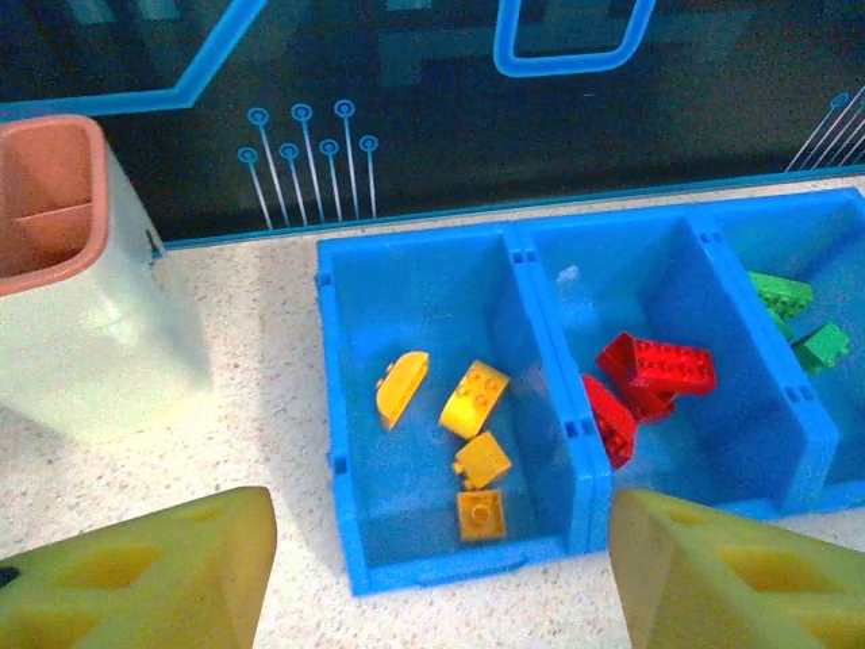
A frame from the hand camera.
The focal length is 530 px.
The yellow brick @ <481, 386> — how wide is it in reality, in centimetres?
Around 3.1 cm

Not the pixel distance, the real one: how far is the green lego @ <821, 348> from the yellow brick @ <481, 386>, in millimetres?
Around 256 mm

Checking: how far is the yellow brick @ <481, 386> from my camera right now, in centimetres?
Around 41.6 cm

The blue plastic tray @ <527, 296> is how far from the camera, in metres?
Around 0.378 m

